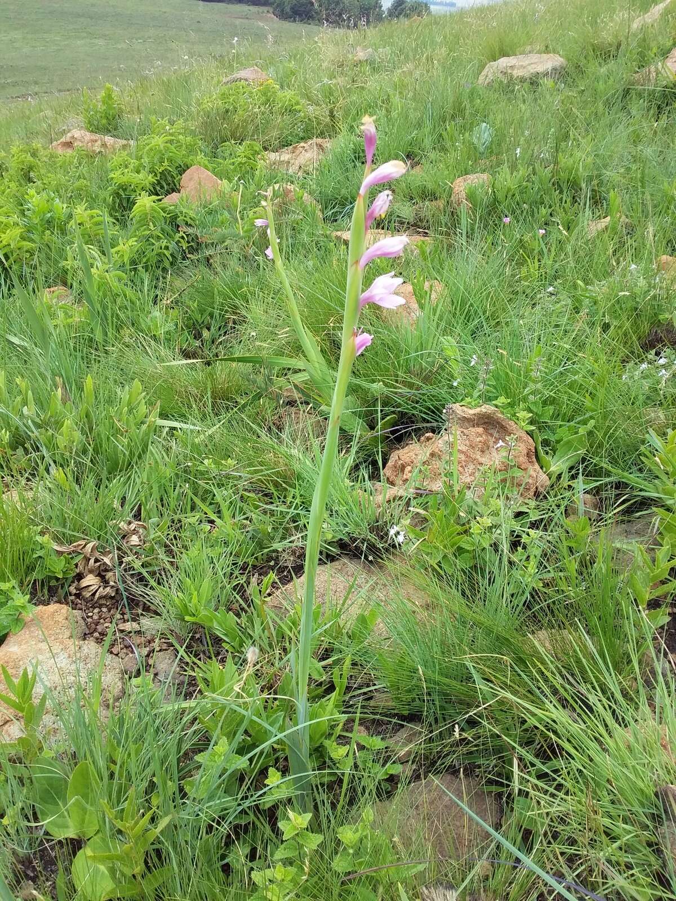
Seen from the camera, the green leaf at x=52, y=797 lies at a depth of 0.996 metres.
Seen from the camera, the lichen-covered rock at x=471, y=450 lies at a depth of 1.479 metres.
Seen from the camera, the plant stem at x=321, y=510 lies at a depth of 0.821 metres.
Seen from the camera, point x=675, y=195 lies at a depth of 2.066 metres.
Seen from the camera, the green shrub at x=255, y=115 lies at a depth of 3.410 metres.
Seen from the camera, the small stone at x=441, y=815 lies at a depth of 1.008 metres.
